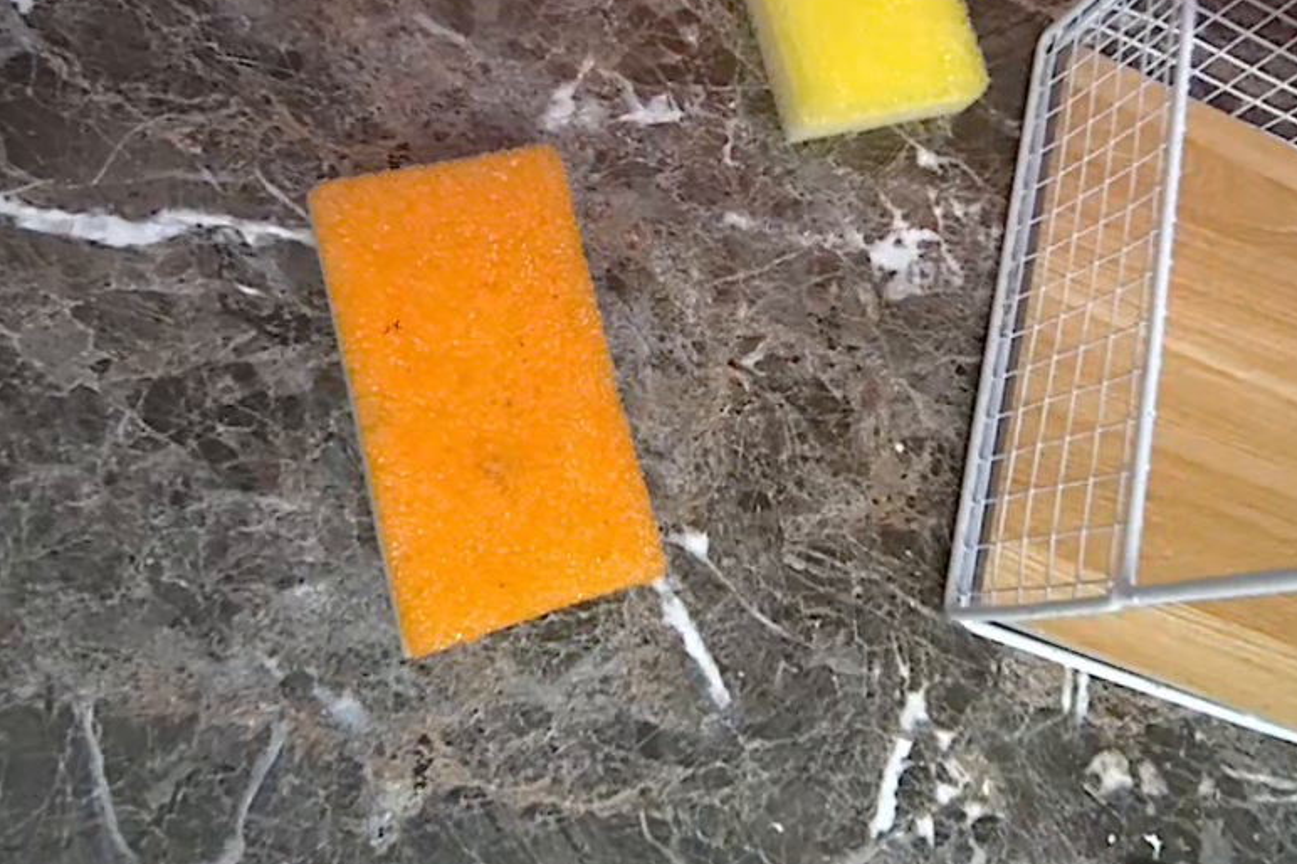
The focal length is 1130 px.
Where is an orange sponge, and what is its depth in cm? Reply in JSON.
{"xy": [508, 489], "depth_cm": 29.0}
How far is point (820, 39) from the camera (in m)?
0.360
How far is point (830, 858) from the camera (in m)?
0.308
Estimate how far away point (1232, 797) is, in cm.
35.4
